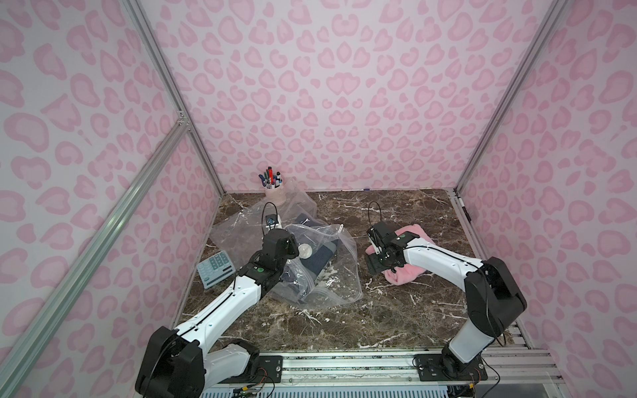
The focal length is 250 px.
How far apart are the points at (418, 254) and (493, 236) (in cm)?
64.3
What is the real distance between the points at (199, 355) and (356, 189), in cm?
99.0
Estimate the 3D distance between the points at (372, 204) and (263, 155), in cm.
55.2
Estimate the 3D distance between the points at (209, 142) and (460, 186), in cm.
118.6
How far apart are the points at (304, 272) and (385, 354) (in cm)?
36.4
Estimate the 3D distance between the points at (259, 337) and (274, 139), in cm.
76.2
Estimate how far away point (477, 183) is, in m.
1.138
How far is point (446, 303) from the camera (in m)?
0.879
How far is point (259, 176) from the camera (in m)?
1.049
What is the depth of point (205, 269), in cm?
95.0
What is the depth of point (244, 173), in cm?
119.2
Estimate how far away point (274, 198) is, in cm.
116.2
